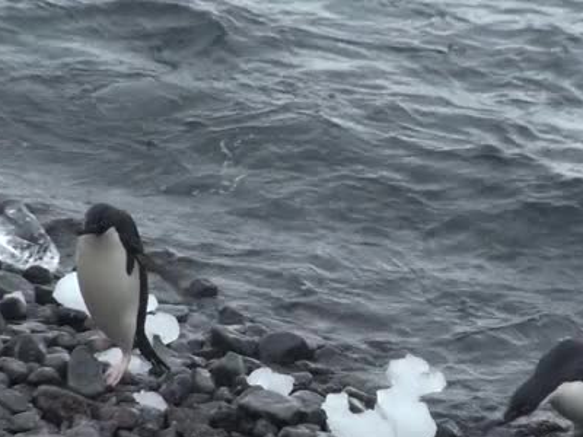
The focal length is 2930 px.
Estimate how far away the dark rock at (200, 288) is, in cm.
1737.5
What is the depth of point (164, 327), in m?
15.523
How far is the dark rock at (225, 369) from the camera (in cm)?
1427.3
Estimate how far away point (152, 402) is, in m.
13.539
